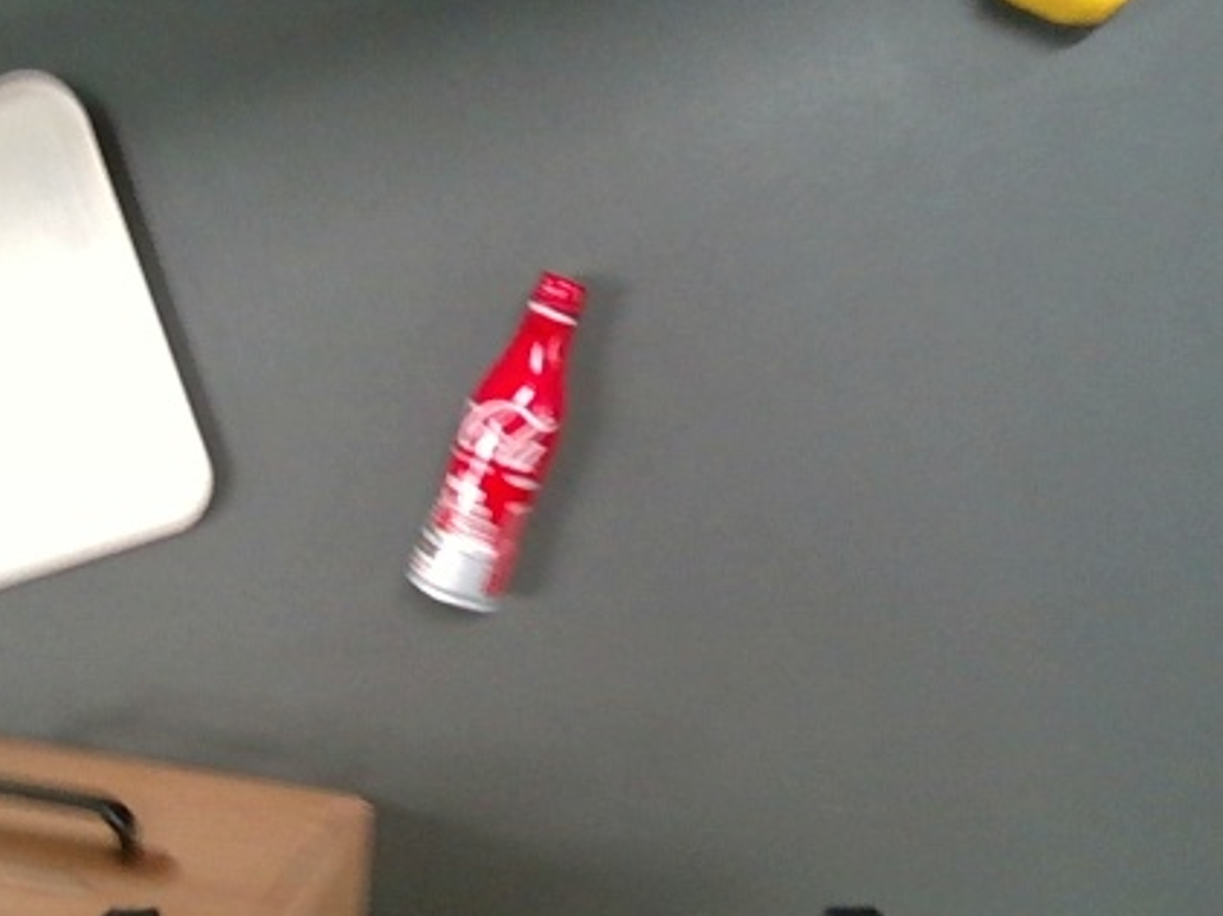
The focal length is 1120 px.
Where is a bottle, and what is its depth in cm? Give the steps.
Pixel: (465, 552)
Edges: (449, 601), (565, 279)
Apparent size = sqrt((565 - 449)^2 + (601 - 279)^2) = 342 px
Physical size: about 18.5 cm
Distance from the camera = focal length * physical size / apparent size = 1120 * 18.5 / 342 = 60.6 cm
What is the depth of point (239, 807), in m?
0.622
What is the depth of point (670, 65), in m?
0.579
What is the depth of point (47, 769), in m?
0.652
